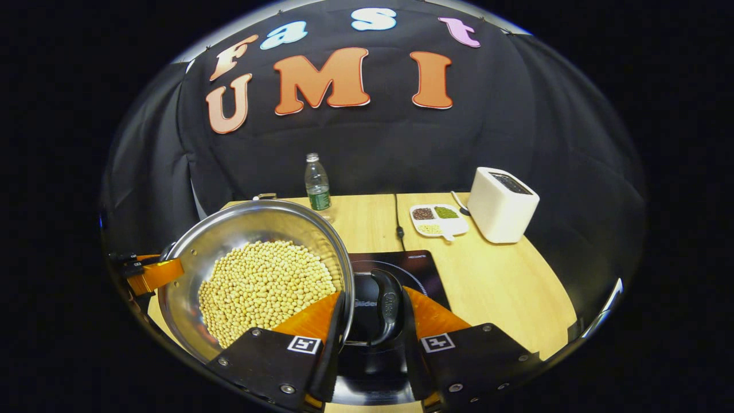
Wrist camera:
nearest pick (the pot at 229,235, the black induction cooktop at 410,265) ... pot
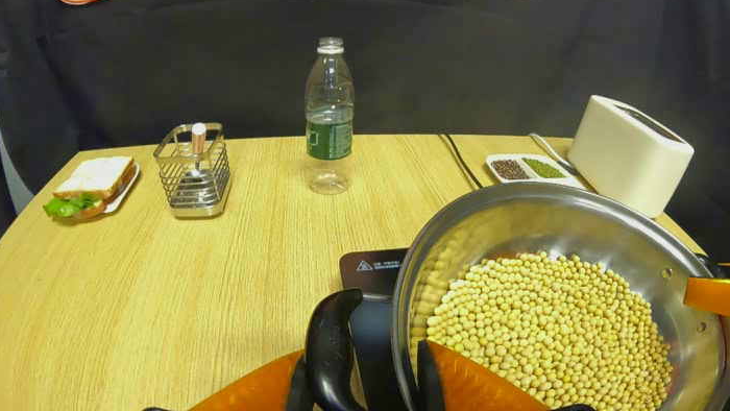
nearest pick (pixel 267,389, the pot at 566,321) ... pixel 267,389
